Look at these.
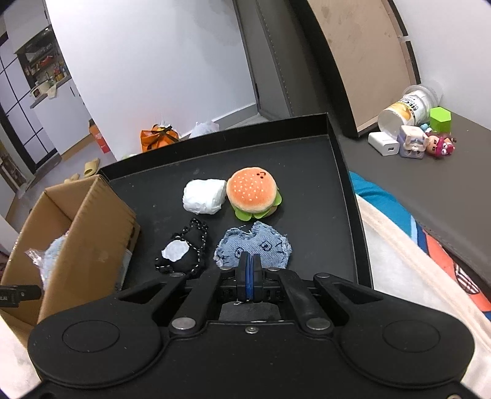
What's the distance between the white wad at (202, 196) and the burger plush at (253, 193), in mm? 56 millimetres.
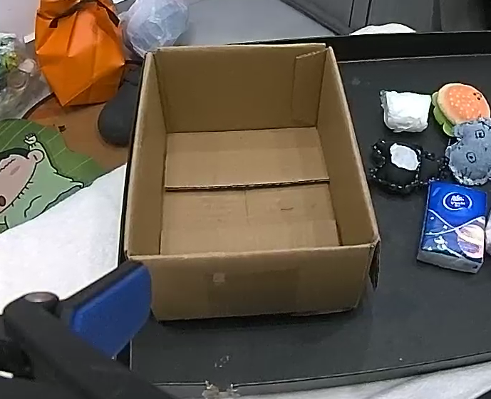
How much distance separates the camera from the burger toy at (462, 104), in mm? 461 millimetres.
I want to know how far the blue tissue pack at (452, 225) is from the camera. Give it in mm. 400 millimetres.
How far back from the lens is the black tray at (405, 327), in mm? 374 millimetres.
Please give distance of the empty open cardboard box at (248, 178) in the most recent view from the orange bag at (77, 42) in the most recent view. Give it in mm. 805 millimetres.
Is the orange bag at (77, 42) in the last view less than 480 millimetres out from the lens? No.
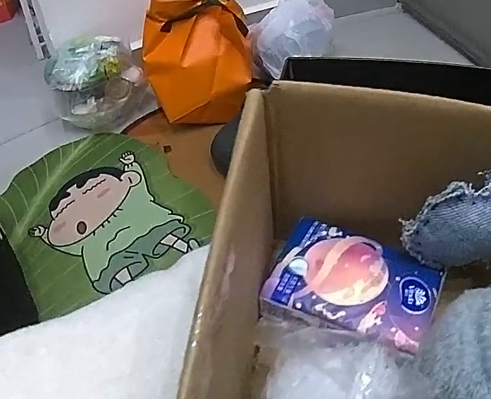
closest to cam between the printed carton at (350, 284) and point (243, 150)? Point (243, 150).
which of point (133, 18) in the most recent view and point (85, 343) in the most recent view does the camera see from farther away Point (133, 18) in the most recent view.
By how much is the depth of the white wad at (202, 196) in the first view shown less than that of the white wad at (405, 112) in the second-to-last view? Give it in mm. 225 millimetres.
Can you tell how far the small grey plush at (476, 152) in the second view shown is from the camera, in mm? 439 millimetres.
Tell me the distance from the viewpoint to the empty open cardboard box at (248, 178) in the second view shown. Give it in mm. 451 millimetres.
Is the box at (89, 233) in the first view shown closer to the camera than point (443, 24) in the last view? Yes.
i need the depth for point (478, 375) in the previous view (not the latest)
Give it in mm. 343 millimetres.
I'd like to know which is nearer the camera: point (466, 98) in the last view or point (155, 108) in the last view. Point (466, 98) in the last view.
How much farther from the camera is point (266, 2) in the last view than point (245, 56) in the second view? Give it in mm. 793 millimetres.
